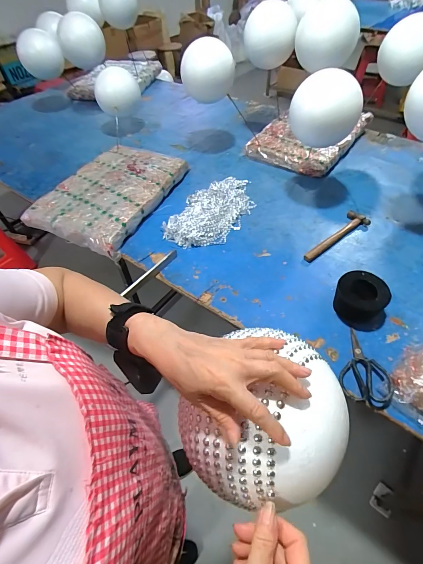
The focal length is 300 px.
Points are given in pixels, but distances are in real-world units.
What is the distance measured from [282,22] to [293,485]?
55.05 inches

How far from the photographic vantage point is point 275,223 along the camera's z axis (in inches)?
39.58

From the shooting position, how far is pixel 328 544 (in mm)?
1028

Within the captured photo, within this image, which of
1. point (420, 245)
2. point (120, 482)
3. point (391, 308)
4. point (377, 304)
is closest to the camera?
point (120, 482)

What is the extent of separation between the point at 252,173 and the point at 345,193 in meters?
0.367

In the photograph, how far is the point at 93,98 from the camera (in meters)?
1.892

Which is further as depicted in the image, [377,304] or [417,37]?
[417,37]

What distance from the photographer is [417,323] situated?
736 millimetres

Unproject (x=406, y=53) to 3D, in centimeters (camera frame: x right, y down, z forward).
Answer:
(71.1, -83.2, 107.9)

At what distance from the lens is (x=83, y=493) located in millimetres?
216

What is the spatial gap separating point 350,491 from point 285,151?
1337 mm

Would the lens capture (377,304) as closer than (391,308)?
Yes

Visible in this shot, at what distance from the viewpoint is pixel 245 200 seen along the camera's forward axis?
3.521ft

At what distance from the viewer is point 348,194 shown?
3.587 feet

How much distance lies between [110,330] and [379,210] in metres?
1.023

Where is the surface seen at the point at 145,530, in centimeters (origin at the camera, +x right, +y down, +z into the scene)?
(-6.3, 23.7, 28.2)

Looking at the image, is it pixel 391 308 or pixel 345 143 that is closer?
pixel 391 308

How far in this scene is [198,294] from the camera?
81.9 cm

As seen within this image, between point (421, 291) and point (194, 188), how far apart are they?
0.831 metres

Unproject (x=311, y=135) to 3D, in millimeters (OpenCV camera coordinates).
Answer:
(299, -435, 881)

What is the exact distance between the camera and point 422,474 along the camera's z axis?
1097 mm

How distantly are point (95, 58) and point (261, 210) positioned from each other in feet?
4.809

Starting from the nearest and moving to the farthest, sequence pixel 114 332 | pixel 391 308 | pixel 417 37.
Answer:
pixel 114 332
pixel 391 308
pixel 417 37
